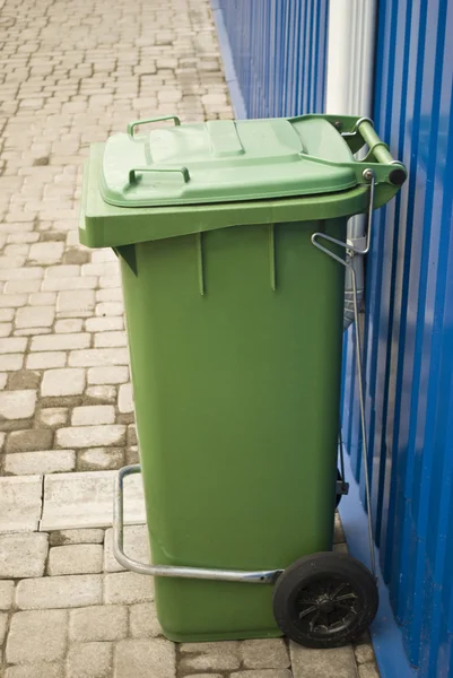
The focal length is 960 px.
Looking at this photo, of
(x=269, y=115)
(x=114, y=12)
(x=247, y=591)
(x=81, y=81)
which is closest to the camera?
(x=247, y=591)

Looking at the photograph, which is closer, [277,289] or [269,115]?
[277,289]

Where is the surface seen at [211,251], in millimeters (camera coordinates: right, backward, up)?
(-49, -3172, 289)

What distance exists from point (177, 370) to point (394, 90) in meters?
1.32

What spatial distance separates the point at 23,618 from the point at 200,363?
151 centimetres

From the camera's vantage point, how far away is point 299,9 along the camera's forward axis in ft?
19.9

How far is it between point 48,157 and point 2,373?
4245 mm

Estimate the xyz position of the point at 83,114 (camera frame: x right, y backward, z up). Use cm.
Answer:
(-164, -1095, 256)

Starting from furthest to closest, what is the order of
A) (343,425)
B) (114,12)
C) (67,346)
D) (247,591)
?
(114,12) → (67,346) → (343,425) → (247,591)

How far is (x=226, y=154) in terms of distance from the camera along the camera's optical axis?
10.9 feet

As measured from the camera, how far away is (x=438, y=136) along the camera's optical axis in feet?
9.82

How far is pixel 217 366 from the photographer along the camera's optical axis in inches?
132

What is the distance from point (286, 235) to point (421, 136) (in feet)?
1.83

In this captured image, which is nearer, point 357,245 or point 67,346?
point 357,245

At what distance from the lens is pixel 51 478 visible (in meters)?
4.94

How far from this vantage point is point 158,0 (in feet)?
54.3

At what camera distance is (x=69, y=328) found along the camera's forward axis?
21.4 ft

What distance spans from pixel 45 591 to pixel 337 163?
230cm

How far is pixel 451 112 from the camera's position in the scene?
112 inches

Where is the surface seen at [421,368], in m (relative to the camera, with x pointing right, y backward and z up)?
(0.67, -3.29, -0.10)

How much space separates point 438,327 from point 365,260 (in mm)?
1119

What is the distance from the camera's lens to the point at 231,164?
327cm

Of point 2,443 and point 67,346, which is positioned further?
point 67,346
